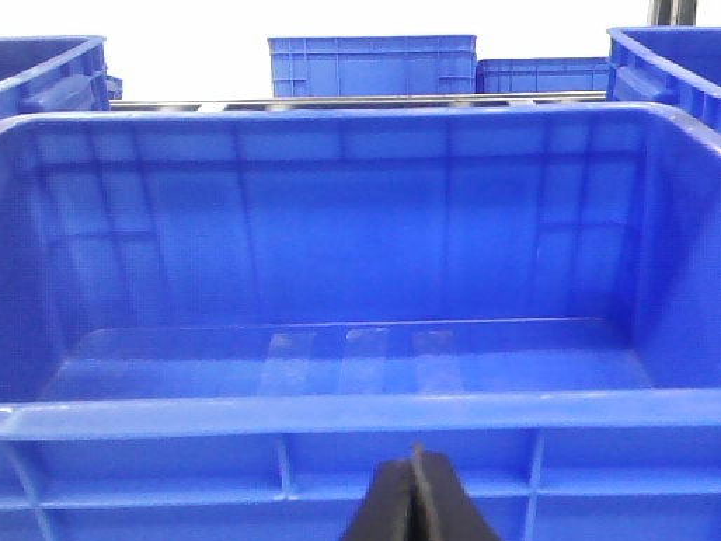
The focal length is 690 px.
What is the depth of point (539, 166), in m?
0.463
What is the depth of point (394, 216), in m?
0.478
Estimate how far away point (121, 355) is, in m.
0.491
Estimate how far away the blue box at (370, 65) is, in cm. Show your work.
Physical size ≈ 39.4 cm
Edge pixels: (273, 67), (475, 64)
Size in the image = √((475 - 273)² + (67 - 64)²) = 202 px
Distance from the camera = focal length · physical size / size in the image = 690 · 39.4 / 202 = 134.6 cm
